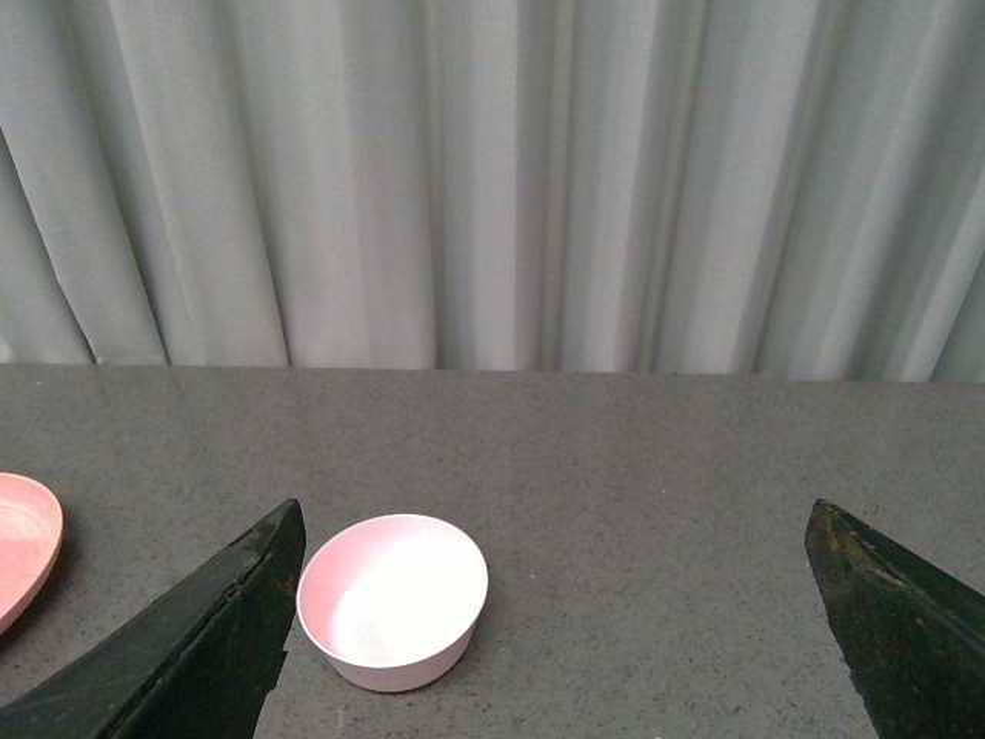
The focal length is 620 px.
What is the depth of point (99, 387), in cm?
69.1
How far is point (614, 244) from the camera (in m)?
0.662
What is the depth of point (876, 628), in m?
0.083
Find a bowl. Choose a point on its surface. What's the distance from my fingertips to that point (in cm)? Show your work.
Where the fingertips would meet: pixel (541, 514), depth ~ 10.0 cm
Bowl: pixel (391, 593), depth ~ 44.1 cm
Ahead = object depth - fingertip depth = 44.1 - 10.0 = 34.1 cm
Right of the fingertips ~ -8.1 cm
Down from the fingertips ~ 13.4 cm
Total distance = sqrt(ahead**2 + right**2 + down**2) = sqrt(34.1**2 + (-8.1)**2 + 13.4**2) = 37.5 cm
